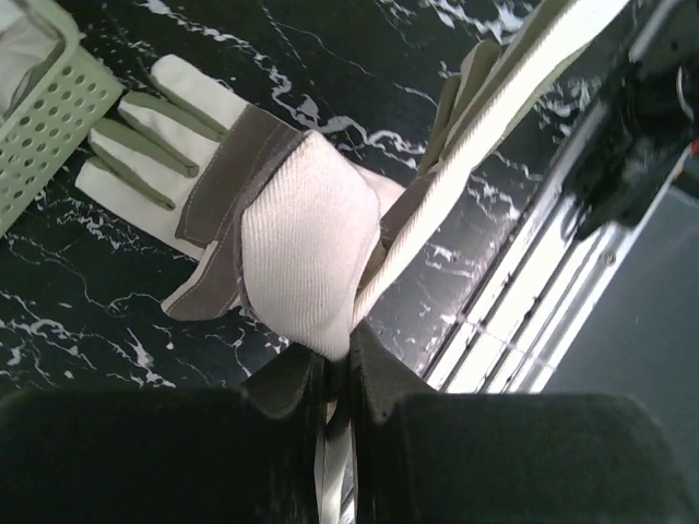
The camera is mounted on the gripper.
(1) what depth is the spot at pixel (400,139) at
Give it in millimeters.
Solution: 362 millimeters.
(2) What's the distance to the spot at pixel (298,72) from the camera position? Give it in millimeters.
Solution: Looks like 360 millimeters.
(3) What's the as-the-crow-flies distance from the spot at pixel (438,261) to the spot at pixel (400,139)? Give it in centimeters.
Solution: I get 10.9 centimeters.
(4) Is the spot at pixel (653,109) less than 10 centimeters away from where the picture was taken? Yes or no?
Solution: no
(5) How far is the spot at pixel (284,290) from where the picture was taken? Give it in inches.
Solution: 3.6 inches or so.
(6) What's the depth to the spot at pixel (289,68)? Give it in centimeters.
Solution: It's roughly 36.0 centimeters from the lens.
